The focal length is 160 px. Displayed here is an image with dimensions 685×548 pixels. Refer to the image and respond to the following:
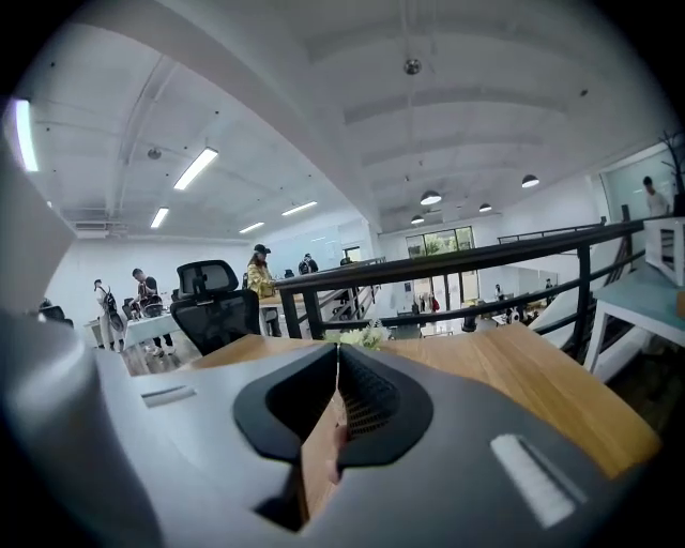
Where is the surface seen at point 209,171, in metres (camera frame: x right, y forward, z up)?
(-3.194, 2.849, 2.351)

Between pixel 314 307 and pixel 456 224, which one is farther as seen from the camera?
pixel 456 224

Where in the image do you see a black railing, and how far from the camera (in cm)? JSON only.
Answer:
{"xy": [483, 256], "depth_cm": 50.2}

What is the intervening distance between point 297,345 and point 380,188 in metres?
5.987

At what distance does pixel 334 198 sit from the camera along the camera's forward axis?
5355mm

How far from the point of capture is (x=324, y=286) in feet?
2.389

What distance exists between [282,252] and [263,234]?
1236 mm

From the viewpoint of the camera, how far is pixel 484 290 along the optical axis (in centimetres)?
565.4

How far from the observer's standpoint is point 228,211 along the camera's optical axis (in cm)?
501.2

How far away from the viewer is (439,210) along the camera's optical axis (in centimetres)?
600.4

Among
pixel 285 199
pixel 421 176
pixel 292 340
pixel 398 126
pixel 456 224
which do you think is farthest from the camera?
pixel 456 224

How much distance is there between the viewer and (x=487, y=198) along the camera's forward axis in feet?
17.157

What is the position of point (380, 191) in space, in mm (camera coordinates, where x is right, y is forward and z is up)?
(1389, 5577, 2935)

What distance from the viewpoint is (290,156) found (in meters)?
3.377

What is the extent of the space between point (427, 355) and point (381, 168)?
5.152m

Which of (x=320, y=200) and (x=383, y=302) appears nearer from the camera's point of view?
(x=383, y=302)

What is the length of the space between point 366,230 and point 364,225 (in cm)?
20.8

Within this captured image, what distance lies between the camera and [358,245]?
17.979 feet
